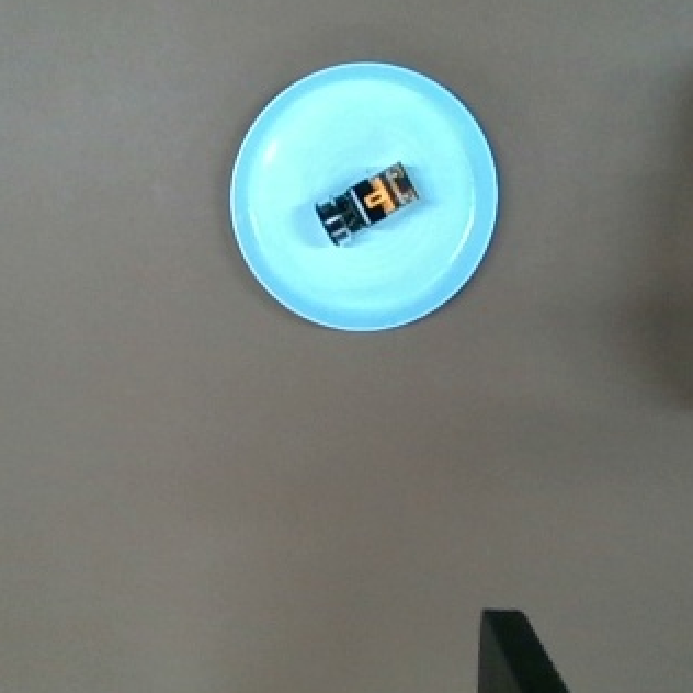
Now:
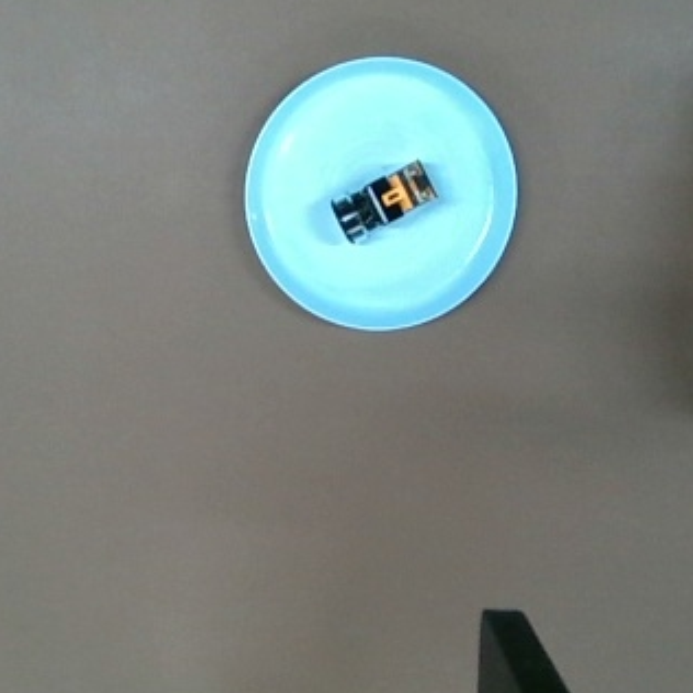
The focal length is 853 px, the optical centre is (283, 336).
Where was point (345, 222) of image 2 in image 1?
[329, 225]
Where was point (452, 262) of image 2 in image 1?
[436, 262]
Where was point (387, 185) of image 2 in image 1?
[369, 187]
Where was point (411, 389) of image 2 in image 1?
[398, 389]
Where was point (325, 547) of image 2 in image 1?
[317, 547]
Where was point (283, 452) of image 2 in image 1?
[274, 454]
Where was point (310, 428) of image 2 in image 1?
[300, 430]
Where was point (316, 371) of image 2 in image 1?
[305, 373]
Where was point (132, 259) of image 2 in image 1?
[122, 266]
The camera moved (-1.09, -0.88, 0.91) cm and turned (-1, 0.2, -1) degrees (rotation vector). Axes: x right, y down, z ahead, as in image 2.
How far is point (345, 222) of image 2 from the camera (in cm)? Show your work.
In image 1: (329, 225)
Lens distortion: small
With the camera's turn undone = (329, 225) rotated by (1, -0.2, 1) degrees = (328, 211)
Shift in x = 328 - 345 = -17 px
Pixels from centre = 328 - 283 = 45 px
Depth = (focal length × move right - pixels from centre × move ahead) / shift = (853 × (-1.09) - 45 × 0.91) / (-17) = (-929.77 - 40.95) / (-17) = -970.72 / (-17) = 57.1 cm
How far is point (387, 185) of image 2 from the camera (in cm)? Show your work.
In image 1: (369, 187)
Lens distortion: small
With the camera's turn undone = (369, 187) rotated by (1, -0.2, 1) degrees = (369, 173)
Shift in x = 369 - 387 = -18 px
Pixels from centre = 369 - 283 = 86 px
Depth = (focal length × move right - pixels from centre × move ahead) / shift = (853 × (-1.09) - 86 × 0.91) / (-18) = (-929.77 - 78.26) / (-18) = -1008.03 / (-18) = 56.0 cm
